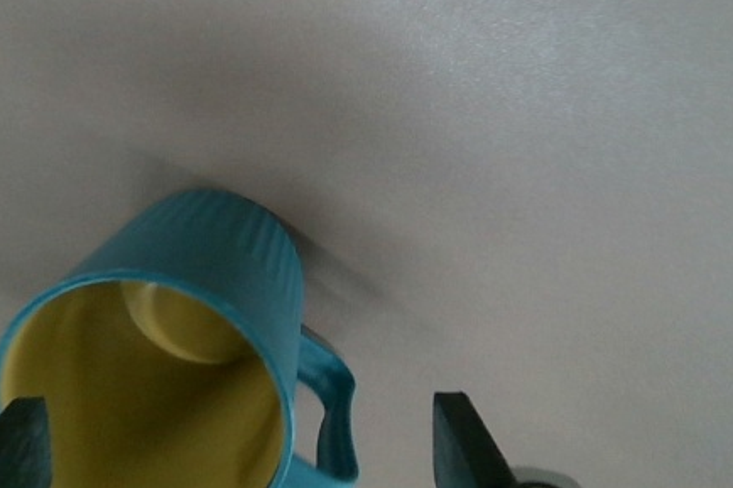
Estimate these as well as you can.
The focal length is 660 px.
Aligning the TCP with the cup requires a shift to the left.
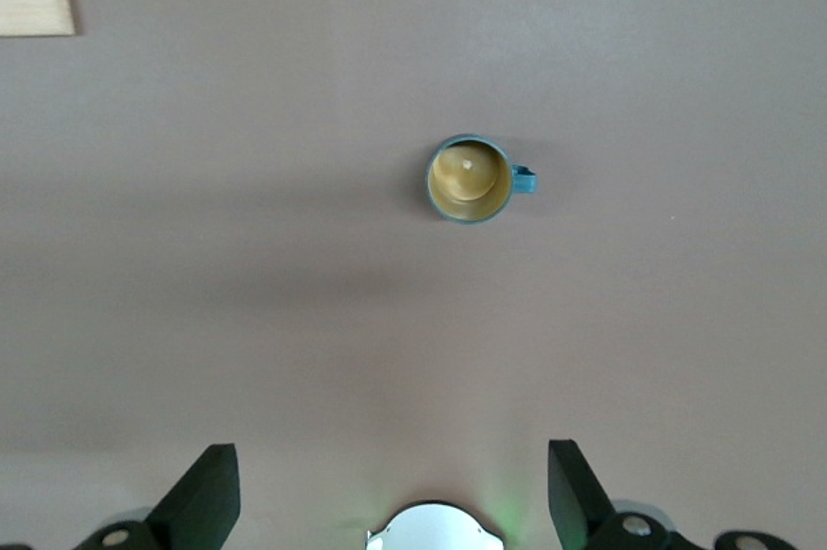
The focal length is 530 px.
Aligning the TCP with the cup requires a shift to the right.
